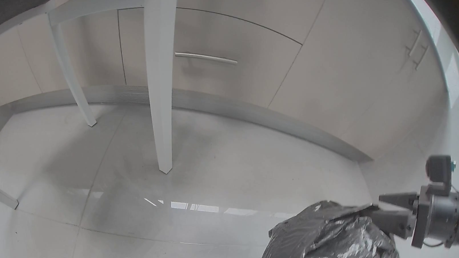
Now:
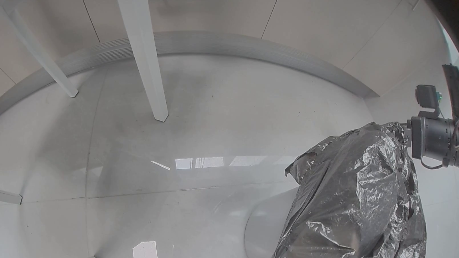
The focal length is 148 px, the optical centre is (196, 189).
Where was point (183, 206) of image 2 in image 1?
[170, 257]
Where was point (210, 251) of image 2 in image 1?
out of view
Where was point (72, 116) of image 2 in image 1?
[85, 144]
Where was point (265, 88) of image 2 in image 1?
[264, 154]
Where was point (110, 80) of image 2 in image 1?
[127, 121]
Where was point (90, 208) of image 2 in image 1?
[81, 237]
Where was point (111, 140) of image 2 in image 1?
[116, 179]
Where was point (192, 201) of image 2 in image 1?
[179, 254]
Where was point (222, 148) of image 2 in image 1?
[215, 207]
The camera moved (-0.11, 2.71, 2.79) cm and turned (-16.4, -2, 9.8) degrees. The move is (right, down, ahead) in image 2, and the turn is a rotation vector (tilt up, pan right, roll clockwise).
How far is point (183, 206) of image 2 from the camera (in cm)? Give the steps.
Match in image 1: (170, 257)
Lens distortion: too large to triangulate
Depth by eye: about 30.1 cm
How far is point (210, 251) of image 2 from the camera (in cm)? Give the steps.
Match in image 1: out of view, so can't triangulate
Depth by eye: about 28.9 cm
